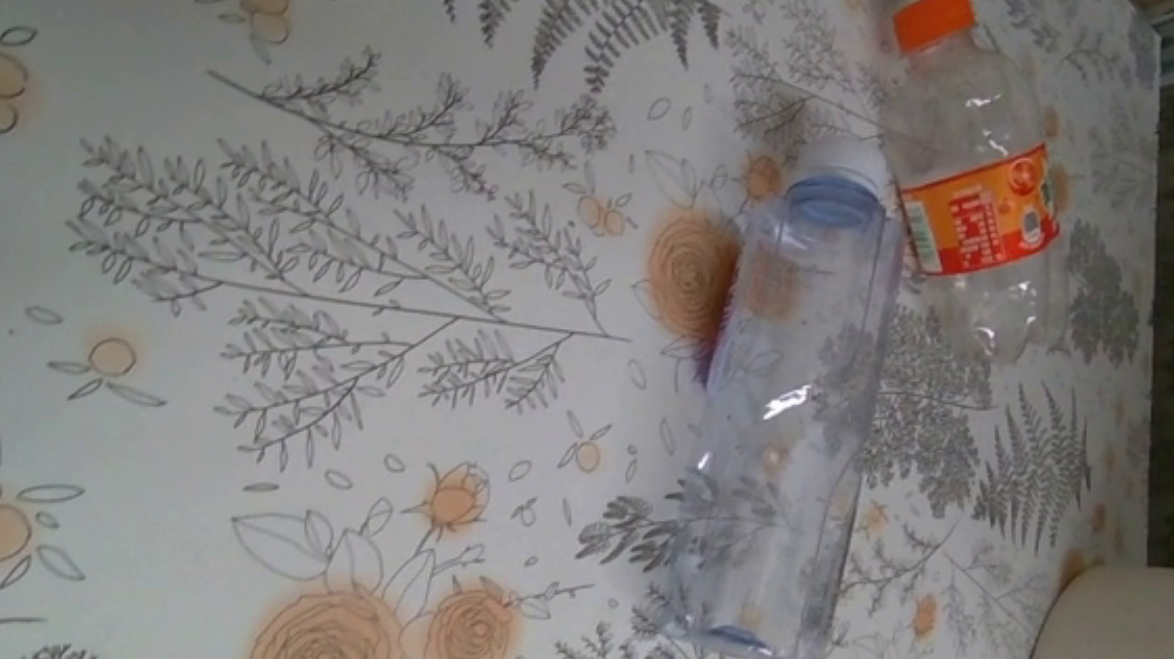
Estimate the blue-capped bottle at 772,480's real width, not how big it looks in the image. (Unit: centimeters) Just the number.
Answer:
5.3
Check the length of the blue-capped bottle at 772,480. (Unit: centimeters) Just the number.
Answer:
17.8
